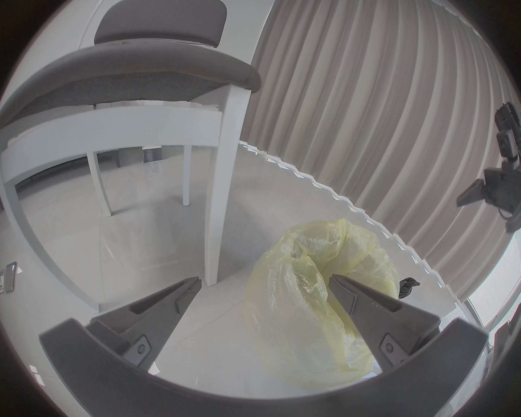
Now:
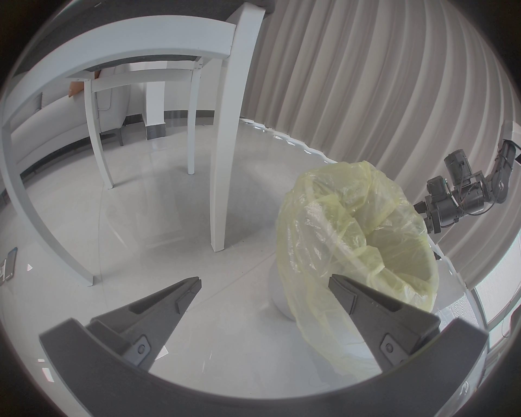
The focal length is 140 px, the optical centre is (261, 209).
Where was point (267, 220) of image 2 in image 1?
[256, 253]
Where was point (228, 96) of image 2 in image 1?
[217, 179]
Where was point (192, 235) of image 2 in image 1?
[188, 269]
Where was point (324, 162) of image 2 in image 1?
[313, 185]
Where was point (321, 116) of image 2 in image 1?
[311, 142]
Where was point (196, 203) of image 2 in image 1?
[190, 237]
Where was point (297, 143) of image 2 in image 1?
[288, 166]
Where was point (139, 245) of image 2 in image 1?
[140, 277]
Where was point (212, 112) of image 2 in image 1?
hidden
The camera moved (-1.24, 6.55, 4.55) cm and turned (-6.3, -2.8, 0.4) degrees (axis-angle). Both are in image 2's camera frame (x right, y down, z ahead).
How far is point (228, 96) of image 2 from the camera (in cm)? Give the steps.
In image 1: (217, 179)
Lens distortion: too large to triangulate
Estimated depth ≈ 12.5 cm
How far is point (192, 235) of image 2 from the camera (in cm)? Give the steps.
In image 1: (188, 269)
Lens distortion: too large to triangulate
Estimated depth ≈ 33.7 cm
